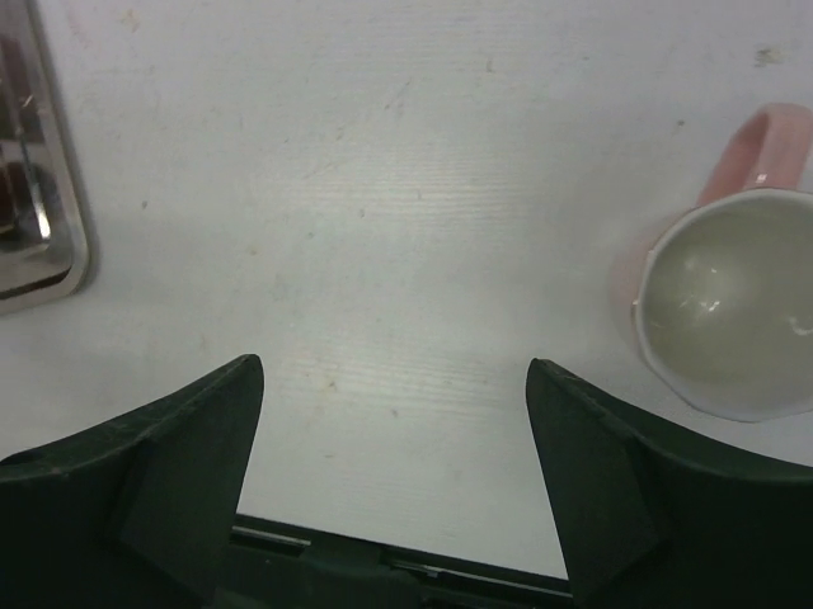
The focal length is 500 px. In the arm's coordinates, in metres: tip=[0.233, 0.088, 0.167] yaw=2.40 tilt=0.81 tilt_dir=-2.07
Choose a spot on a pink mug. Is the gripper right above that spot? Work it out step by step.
Pink mug: pixel (713, 292)
Where the gripper would land: (464, 310)
Offset right in the picture ≈ 0.139 m
Offset up in the picture ≈ 0.014 m
Picture right, in the arm's axes = (cos(yaw), sin(yaw)) = (cos(2.40), sin(2.40)) = (-0.737, 0.675)
Picture up, in the arm's axes = (-sin(yaw), cos(yaw)) = (-0.675, -0.737)
Move = offset right × picture right + offset up × picture up = 0.139 × (-0.737, 0.675) + 0.014 × (-0.675, -0.737) = (-0.112, 0.084) m
Target = tip + move = (0.233, 0.088) + (-0.112, 0.084) = (0.121, 0.172) m
Length of the move = √((-0.112)² + 0.084²) = 0.140 m
Lined up (within 0.02 m)? 0.140 ≥ 0.02, so no
